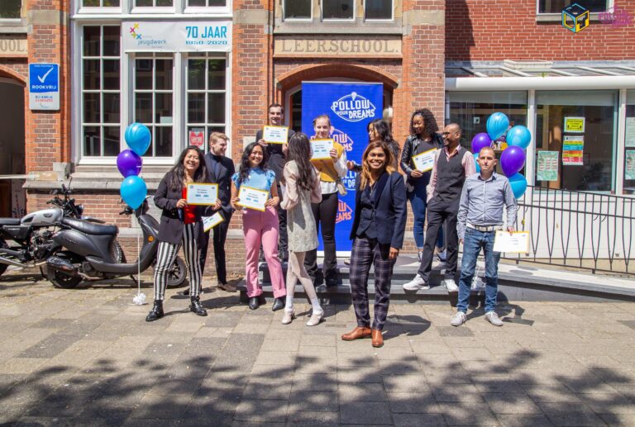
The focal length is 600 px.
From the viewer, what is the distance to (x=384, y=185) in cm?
582

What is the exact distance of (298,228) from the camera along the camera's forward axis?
643cm

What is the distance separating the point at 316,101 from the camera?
870 centimetres

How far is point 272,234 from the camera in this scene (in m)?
6.97

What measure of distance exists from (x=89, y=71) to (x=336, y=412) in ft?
26.0

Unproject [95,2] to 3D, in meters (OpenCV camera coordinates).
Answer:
(-3.68, -3.51, 9.96)

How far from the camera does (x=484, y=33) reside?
11.2 meters

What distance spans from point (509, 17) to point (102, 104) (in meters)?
7.46

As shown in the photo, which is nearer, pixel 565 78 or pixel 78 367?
pixel 78 367

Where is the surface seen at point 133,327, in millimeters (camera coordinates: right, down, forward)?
(-1968, 1220, 6430)

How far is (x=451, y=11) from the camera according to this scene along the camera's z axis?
36.7ft

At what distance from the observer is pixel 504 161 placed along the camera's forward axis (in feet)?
23.9

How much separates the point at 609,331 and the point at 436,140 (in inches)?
114

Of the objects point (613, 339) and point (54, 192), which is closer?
point (613, 339)

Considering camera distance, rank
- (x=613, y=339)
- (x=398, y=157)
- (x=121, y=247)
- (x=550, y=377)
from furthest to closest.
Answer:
1. (x=121, y=247)
2. (x=398, y=157)
3. (x=613, y=339)
4. (x=550, y=377)

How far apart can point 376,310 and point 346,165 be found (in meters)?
1.81

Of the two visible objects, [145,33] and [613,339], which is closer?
[613,339]

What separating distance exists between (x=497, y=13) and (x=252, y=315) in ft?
25.1

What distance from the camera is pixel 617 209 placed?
1030cm

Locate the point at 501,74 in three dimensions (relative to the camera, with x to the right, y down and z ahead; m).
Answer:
(3.23, -2.44, 10.54)

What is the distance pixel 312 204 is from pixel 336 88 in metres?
2.51

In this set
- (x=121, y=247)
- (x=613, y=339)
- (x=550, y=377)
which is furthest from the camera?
(x=121, y=247)

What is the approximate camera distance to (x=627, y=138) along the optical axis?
1043 centimetres
